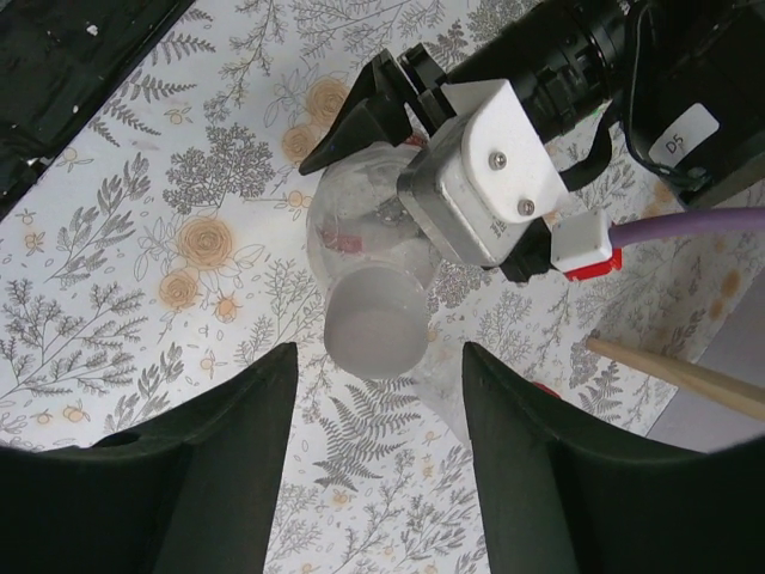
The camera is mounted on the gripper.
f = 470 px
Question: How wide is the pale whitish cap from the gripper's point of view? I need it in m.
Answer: 0.031 meters

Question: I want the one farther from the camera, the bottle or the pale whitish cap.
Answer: the bottle

